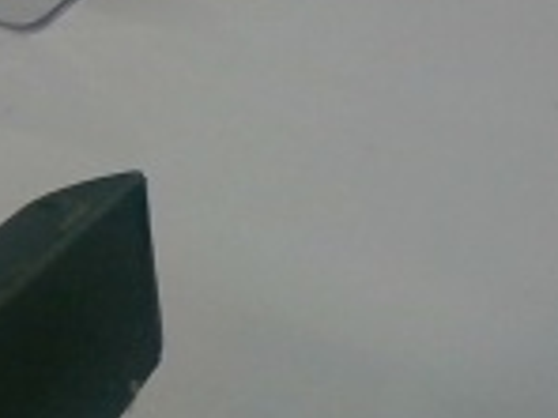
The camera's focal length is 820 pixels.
> Which one is less deep in the scene, pixel (137,13) or pixel (231,367)? Reply in plain English.
Pixel (231,367) is closer.
> camera to pixel (273,88) longer than camera to pixel (473,325)? Write 1 for yes and 0 for no.
1
> Tell me the distance from the viewpoint to pixel (277,284). Use cm. Reply in plain English.
Looks like 21.1 cm.
